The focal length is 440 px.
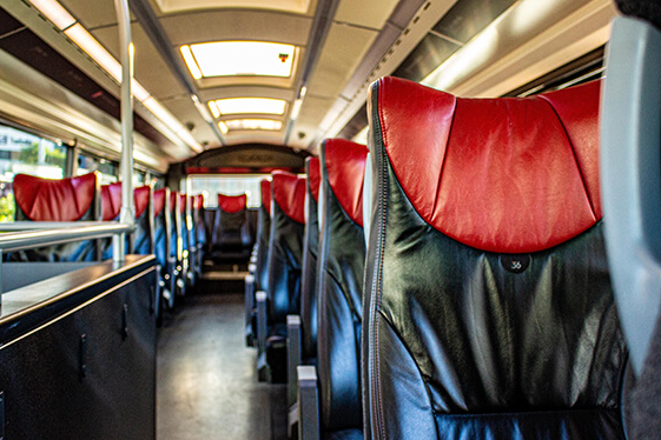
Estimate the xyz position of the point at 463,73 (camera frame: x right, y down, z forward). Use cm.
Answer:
(118, -130, 385)

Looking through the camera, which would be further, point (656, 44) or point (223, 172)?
point (223, 172)

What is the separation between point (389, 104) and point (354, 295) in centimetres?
85

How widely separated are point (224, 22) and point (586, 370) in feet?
12.8

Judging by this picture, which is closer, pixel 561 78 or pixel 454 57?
pixel 561 78

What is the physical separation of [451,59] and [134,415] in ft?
11.6

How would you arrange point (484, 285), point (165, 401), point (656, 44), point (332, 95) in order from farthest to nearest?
point (332, 95)
point (165, 401)
point (484, 285)
point (656, 44)

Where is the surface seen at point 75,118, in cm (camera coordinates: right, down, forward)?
(-293, -117, 501)

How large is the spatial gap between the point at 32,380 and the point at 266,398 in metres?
2.41

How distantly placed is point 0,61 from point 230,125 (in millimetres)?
5714

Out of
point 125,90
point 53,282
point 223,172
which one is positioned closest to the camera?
point 53,282

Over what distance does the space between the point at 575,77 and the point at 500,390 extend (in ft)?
9.02

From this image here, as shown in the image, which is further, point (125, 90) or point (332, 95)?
point (332, 95)

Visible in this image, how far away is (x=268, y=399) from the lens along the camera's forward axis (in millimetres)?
3097

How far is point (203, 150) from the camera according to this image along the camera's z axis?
11044mm

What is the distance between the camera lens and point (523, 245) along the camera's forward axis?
0.93 meters

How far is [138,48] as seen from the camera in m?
4.01

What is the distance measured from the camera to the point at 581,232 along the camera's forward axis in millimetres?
933

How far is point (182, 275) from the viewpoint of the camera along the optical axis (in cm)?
580

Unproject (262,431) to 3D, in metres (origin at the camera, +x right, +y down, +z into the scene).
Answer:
(-0.41, 1.28, 2.63)

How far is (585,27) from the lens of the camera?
2625 millimetres

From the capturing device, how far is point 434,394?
89 cm

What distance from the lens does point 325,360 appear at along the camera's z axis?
4.80ft
